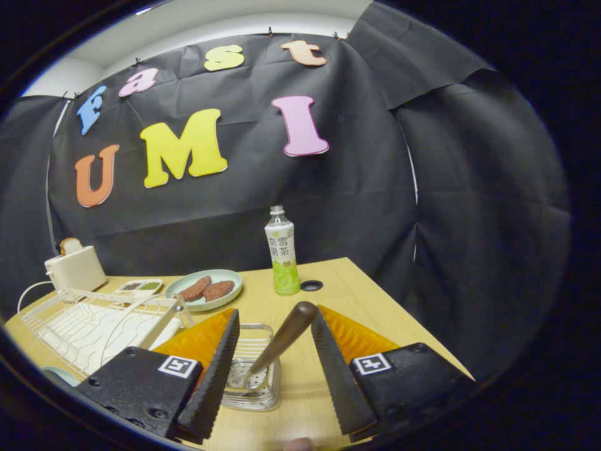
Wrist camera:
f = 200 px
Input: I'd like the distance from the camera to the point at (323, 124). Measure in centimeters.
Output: 69.1
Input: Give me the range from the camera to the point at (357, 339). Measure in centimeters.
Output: 9.1
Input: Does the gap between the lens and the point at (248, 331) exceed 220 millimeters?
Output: Yep.
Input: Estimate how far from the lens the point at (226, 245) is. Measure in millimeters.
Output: 699
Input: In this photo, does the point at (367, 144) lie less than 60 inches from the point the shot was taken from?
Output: Yep.
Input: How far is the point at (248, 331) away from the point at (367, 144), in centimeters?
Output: 80.1
